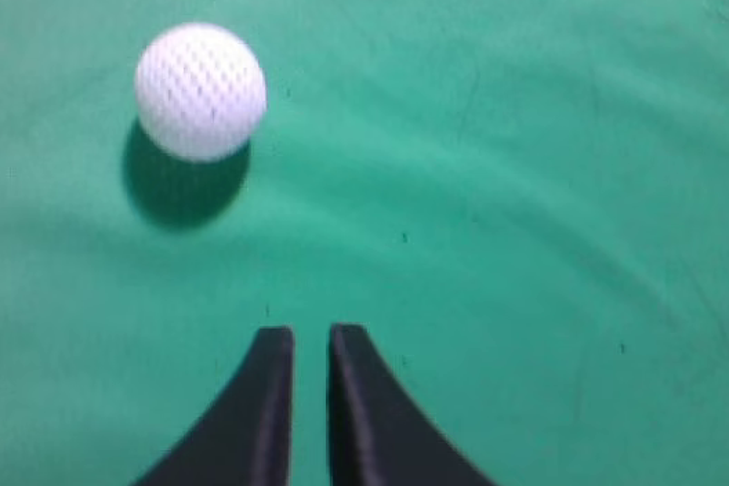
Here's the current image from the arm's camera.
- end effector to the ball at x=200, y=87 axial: 88mm.
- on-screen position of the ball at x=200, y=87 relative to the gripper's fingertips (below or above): Above.
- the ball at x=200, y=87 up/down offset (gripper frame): Up by 34mm.
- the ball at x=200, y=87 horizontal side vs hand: Left.
